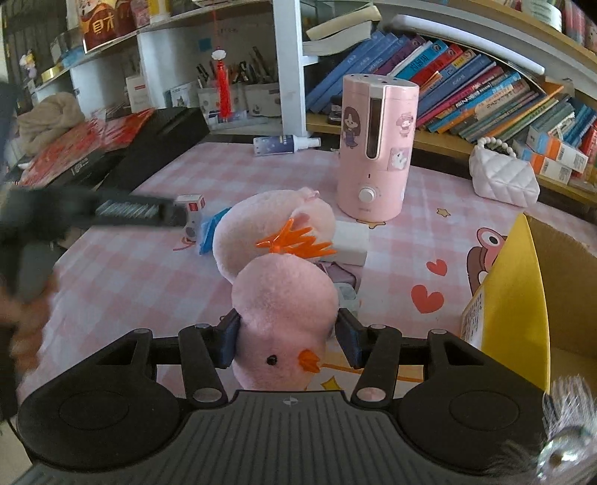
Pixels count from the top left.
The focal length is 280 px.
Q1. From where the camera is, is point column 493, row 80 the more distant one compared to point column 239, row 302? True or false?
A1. True

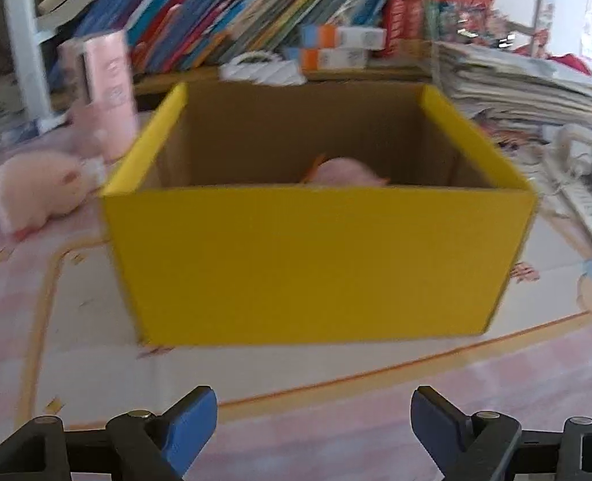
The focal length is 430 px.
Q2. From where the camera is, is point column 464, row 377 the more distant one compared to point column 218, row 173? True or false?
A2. False

